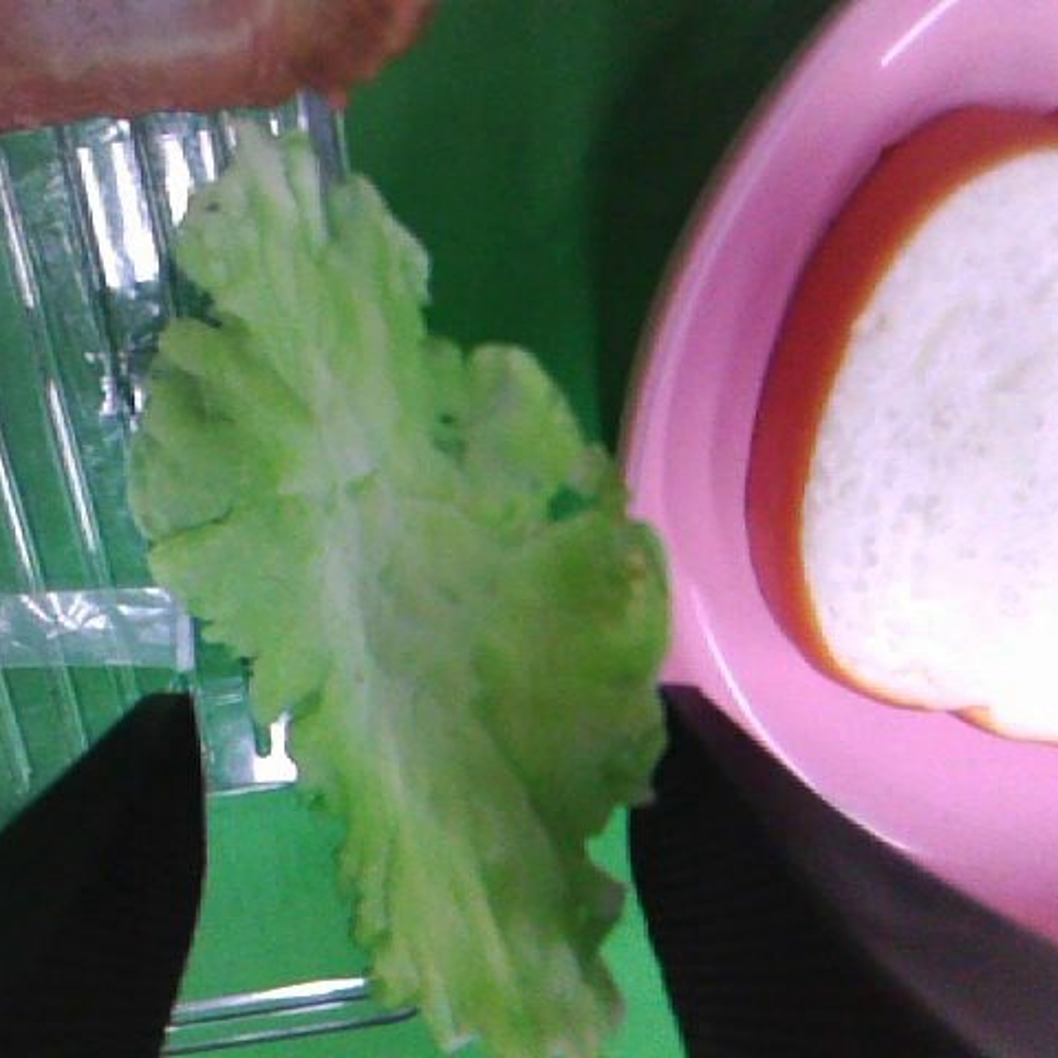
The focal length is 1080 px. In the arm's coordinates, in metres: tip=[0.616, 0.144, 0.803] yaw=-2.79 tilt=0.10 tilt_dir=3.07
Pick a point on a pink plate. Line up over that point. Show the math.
Pink plate: pixel (1017, 821)
Going straight down, the gripper lands at: (411, 766)
Gap right in the image ≈ 0.122 m
Gap up in the image ≈ -0.062 m
Image right, in the arm's axes = (cos(yaw), sin(yaw)) = (cos(-2.79), sin(-2.79)) = (-0.939, -0.344)
Image up, in the arm's axes = (-sin(yaw), cos(yaw)) = (0.344, -0.939)
Move = gap right × image right + gap up × image up = 0.122 × (-0.939, -0.344) + (-0.062) × (0.344, -0.939) = (-0.136, 0.016) m
Goal = tip + move = (0.616, 0.144) + (-0.136, 0.016) = (0.480, 0.160) m
Length of the move = √((-0.136)² + 0.016²) = 0.137 m
Lined up before the move (within 0.02 m)? 0.137 ≥ 0.02, so no
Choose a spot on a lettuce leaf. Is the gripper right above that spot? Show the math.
Lettuce leaf: pixel (380, 505)
Going straight down, the gripper lands at: (411, 766)
Gap right in the image ≈ -0.003 m
Gap up in the image ≈ 0.029 m
Image right, in the arm's axes = (cos(yaw), sin(yaw)) = (cos(-2.79), sin(-2.79)) = (-0.939, -0.344)
Image up, in the arm's axes = (-sin(yaw), cos(yaw)) = (0.344, -0.939)
Move = gap right × image right + gap up × image up = -0.003 × (-0.939, -0.344) + 0.029 × (0.344, -0.939) = (0.013, -0.026) m
Goal = tip + move = (0.616, 0.144) + (0.013, -0.026) = (0.629, 0.118) m
Length of the move = √(0.013² + (-0.026)²) = 0.029 m
Lined up (within 0.02 m)? 0.029 ≥ 0.02, so no
